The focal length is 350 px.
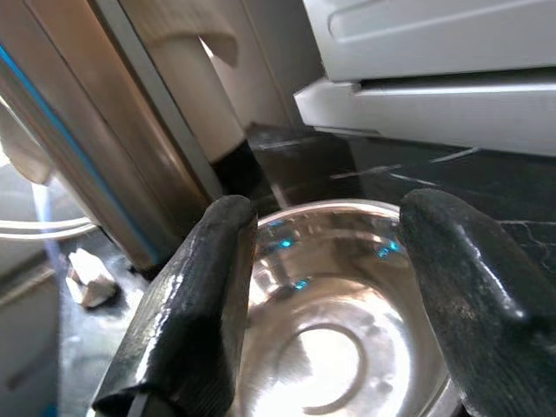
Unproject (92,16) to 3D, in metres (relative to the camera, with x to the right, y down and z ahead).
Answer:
(-0.122, -0.125, 0.233)

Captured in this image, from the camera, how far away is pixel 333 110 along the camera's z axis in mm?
446

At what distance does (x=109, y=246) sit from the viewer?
0.361 m

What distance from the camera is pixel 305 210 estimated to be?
18.9cm

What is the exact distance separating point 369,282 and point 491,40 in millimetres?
225

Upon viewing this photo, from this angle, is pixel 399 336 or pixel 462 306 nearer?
pixel 462 306

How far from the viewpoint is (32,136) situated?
0.834 ft

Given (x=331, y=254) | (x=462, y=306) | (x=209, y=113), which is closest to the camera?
(x=462, y=306)

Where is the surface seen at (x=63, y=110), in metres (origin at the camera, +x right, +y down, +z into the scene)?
(-0.148, -0.064, 0.243)

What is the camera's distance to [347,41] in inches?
14.78

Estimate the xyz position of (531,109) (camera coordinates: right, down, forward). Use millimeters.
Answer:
(201, -72, 262)

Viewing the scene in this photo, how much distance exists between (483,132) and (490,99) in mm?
29

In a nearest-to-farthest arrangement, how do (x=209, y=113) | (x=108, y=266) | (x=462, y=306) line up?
(x=462, y=306), (x=108, y=266), (x=209, y=113)

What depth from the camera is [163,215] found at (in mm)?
294

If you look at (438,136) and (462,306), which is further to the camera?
(438,136)

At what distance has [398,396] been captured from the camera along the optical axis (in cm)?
14.5

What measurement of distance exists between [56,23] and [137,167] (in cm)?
10.7

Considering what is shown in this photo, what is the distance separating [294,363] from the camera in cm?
17.8

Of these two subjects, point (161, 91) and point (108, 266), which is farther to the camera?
point (108, 266)

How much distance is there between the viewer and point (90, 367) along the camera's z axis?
0.230 metres

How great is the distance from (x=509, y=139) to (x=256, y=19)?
401mm

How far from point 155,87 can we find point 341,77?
0.763 ft

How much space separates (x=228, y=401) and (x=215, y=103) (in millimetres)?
388
